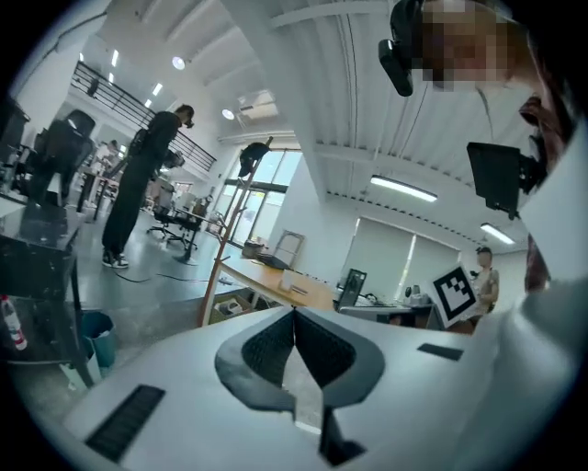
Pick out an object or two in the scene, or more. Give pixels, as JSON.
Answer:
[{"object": "person", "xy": [139, 185]}]

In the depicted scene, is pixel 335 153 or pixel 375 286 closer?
pixel 335 153

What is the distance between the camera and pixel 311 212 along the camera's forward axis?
13.708 feet

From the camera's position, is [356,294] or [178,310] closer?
[178,310]

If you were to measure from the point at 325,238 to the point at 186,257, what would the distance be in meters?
3.355

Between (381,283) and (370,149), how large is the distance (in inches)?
128.88

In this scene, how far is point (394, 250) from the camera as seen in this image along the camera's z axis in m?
3.311

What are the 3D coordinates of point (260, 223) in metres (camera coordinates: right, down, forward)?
(-1.212, -0.513, 5.115)

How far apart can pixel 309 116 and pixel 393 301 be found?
457.6cm

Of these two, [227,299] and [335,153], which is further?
[335,153]

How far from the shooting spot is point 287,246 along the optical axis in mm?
4146

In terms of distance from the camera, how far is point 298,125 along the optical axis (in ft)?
5.443

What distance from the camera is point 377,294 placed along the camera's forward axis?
3.286 m

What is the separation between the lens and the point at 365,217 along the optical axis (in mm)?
3658

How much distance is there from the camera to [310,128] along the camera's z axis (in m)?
1.860

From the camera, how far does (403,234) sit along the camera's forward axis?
129.13 inches

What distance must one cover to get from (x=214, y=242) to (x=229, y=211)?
1780mm

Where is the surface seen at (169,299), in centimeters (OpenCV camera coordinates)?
(-102.6, 52.4, 86.9)
